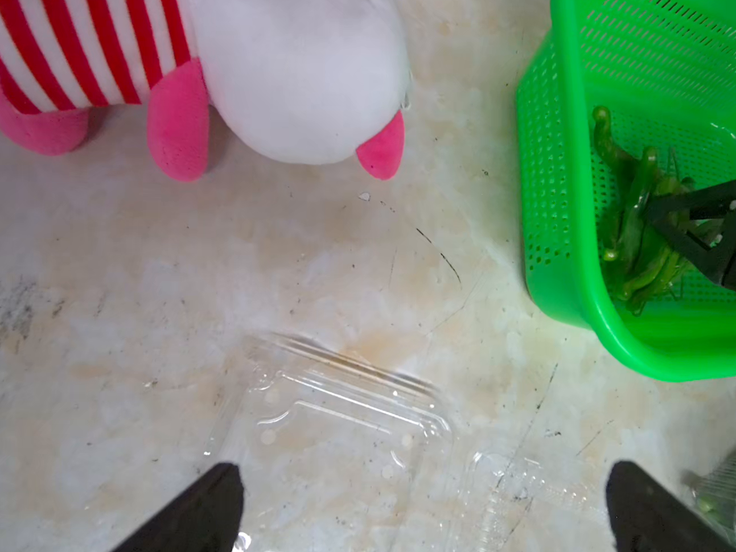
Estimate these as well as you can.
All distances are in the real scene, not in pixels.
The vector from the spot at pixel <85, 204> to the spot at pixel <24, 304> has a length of 5.1 cm.
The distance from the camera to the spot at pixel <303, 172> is 24.9 cm.
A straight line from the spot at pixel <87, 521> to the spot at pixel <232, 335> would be 9.8 cm long.
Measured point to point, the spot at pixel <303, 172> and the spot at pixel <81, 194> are 11.2 cm apart.
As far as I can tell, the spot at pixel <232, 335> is 22.8 cm from the camera.
